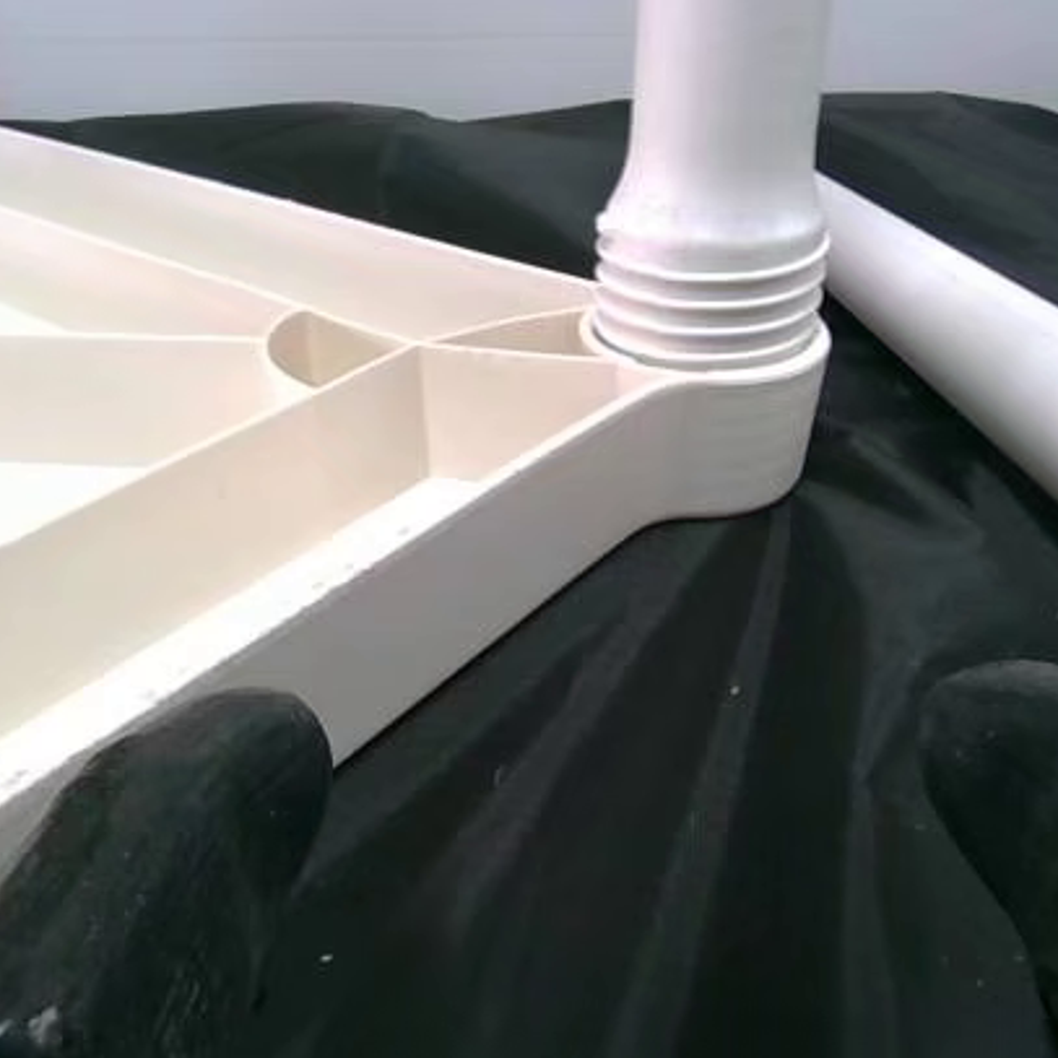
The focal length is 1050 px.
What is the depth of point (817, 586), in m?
0.189
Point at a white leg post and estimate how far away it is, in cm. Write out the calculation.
Location: (710, 227)
Edge pixels: (620, 182), (812, 186)
Apparent size = sqrt((812 - 620)^2 + (186 - 182)^2) = 192 px
Actual size ≈ 3.3 cm
Depth = focal length * actual size / apparent size = 1050 * 3.3 / 192 = 18.0 cm
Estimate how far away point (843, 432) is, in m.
0.233
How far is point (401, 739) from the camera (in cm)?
15.6
